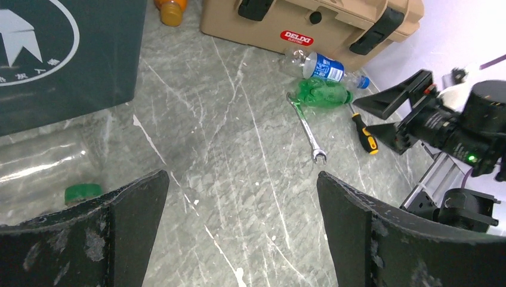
Operator: Say whether the wrench located at (318, 152) is left of the gripper. Write 1 for yes and 0 for no.
Robot: 0
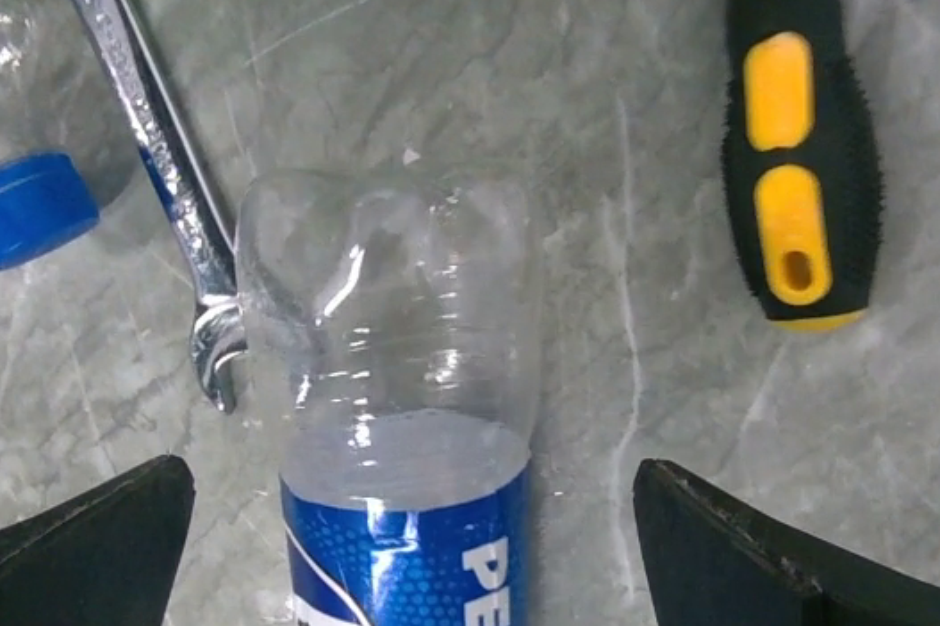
Operator: Say whether the wrench located at (104, 13) is left of the gripper. Write 1 for yes and 0 for no.
Robot: 1
